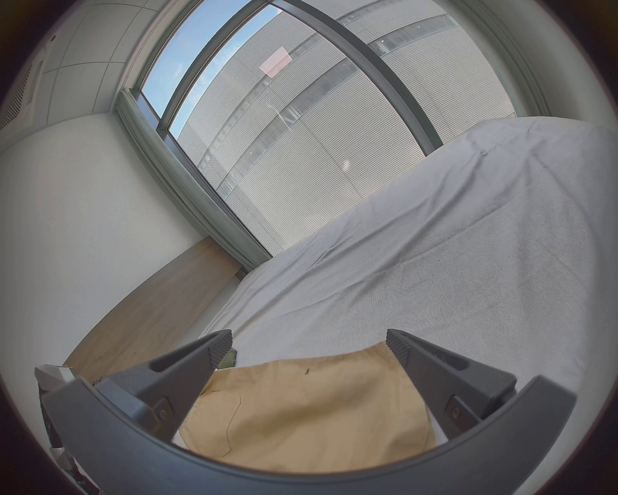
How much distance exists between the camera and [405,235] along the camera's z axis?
13.53 inches

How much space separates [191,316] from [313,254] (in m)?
0.872

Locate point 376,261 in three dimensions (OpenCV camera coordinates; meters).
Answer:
(0.147, 0.029, 0.346)

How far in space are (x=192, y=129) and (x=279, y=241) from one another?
1234 mm

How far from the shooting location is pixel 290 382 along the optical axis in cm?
18.9

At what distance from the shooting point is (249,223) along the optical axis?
1329 mm

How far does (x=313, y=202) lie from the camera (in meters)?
1.122

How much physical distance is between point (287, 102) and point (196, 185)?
2.897ft

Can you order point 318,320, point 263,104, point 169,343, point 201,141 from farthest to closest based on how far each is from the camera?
point 201,141, point 263,104, point 169,343, point 318,320

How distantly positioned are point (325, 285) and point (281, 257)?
2.135 ft

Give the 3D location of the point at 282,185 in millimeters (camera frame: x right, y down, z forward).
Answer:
(-186, -439, 1122)

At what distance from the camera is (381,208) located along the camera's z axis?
0.565 meters

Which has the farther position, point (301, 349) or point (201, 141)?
point (201, 141)

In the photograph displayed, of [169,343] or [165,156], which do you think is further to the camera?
[165,156]

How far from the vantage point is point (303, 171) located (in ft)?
3.416

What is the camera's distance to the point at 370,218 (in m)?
0.570

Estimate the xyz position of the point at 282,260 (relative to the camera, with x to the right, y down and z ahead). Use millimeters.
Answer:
(-156, 69, 971)

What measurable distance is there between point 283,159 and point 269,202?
1.075ft

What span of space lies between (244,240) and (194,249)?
402 mm

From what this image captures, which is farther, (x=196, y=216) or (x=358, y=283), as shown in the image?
(x=196, y=216)

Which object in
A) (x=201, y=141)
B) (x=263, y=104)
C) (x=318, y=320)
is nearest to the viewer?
(x=318, y=320)

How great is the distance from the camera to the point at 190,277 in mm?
991

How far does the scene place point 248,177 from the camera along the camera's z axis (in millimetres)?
1150
